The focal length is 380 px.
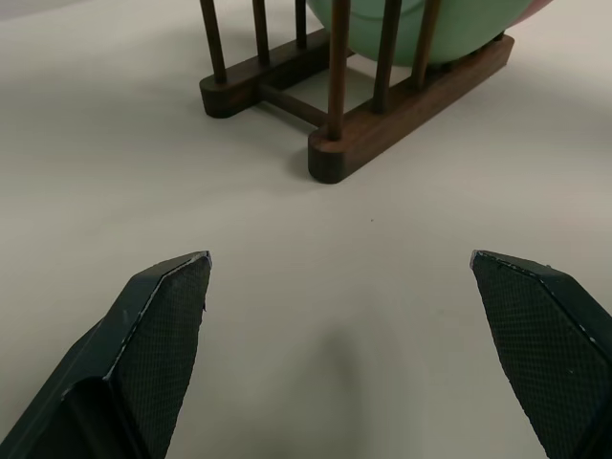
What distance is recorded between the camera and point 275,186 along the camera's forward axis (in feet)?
0.65

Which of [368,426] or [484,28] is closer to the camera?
[368,426]

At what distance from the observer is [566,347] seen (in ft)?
0.22

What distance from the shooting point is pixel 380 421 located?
117 millimetres

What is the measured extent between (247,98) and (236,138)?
0.04 meters

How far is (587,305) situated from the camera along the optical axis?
0.07 metres

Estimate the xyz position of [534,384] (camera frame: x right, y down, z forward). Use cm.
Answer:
(4.6, 3.1, 7.6)

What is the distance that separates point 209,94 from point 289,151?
0.07 meters

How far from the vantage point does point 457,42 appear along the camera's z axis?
0.21 meters

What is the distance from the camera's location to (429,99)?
22.9 centimetres

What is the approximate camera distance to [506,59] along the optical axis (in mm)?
289

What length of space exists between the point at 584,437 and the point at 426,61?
0.21 meters

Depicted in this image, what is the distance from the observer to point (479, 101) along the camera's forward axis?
10.15 inches

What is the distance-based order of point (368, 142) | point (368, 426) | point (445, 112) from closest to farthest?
1. point (368, 426)
2. point (368, 142)
3. point (445, 112)

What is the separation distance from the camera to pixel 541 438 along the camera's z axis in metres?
0.07

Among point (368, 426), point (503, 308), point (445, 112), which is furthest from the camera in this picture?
point (445, 112)

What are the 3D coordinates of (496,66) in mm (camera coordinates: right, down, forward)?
(144, -125, 282)

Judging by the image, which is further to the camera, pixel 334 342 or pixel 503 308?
pixel 334 342

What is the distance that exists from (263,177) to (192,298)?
12.2 cm

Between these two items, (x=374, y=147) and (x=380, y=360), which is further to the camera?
(x=374, y=147)

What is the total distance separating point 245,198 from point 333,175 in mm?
46

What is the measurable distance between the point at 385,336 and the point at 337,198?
0.257 ft

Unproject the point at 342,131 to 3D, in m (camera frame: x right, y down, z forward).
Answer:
(0.019, -0.052, 0.197)
